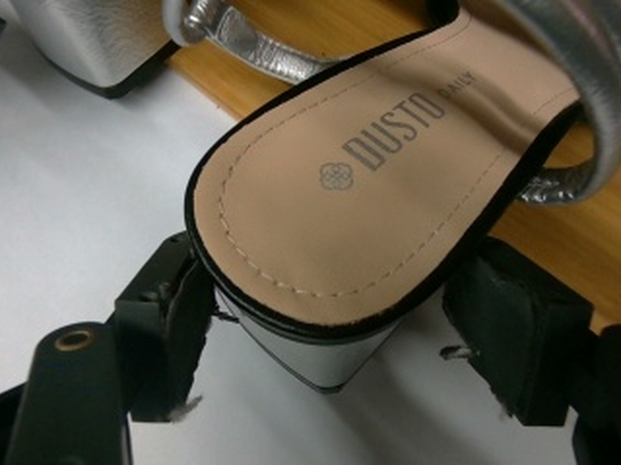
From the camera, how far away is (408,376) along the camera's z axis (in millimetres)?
132

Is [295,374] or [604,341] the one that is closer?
[604,341]

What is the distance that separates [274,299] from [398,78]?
0.187 ft

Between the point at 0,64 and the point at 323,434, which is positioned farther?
the point at 0,64

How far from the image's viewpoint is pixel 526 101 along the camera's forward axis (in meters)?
0.094

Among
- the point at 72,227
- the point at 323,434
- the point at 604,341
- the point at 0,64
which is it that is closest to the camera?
the point at 604,341

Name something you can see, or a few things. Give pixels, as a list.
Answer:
- silver heel block (323, 363)

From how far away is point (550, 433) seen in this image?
0.389ft

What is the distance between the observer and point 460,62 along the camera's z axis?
0.098 meters

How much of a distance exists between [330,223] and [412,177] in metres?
0.019

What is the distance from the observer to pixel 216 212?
75 millimetres

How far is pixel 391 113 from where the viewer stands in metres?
0.088

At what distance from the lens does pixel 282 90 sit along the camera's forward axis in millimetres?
162

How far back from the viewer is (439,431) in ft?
0.415

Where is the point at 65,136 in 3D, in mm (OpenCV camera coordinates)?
(-99, -39, 166)

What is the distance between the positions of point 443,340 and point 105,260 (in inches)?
4.65

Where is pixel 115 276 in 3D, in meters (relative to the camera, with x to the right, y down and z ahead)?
(-0.068, 0.015, 0.145)

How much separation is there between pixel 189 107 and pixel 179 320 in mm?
120
